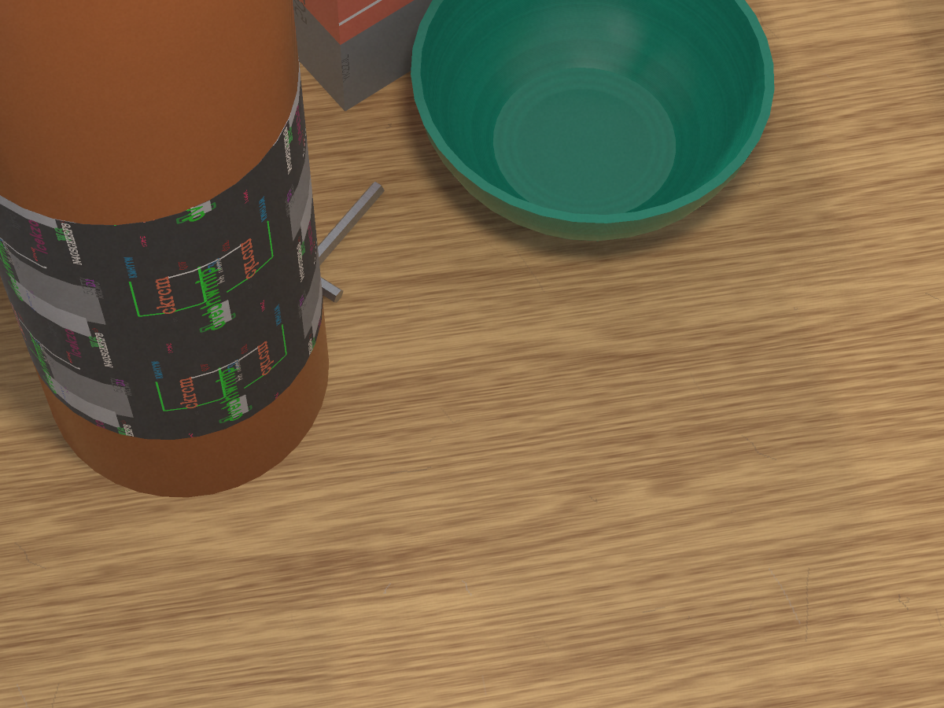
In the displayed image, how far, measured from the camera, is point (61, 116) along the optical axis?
1.429ft

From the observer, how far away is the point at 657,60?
2.221 feet

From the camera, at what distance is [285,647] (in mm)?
588

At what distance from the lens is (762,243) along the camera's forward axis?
2.155 ft

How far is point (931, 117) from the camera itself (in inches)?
26.83

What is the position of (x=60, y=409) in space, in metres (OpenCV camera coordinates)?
(-0.120, 0.016, 0.588)

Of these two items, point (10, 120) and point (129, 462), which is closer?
point (10, 120)

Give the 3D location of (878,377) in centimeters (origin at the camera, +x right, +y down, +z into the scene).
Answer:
(12.8, 0.7, 63.4)

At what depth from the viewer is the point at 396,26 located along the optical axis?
2.164 feet

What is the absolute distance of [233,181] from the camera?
18.85 inches

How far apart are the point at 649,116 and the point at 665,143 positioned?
0.012m

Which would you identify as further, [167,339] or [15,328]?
[15,328]

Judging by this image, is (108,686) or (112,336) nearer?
(112,336)

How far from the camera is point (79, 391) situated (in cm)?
56.1

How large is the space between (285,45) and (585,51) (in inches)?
9.08

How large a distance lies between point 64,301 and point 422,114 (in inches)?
6.11
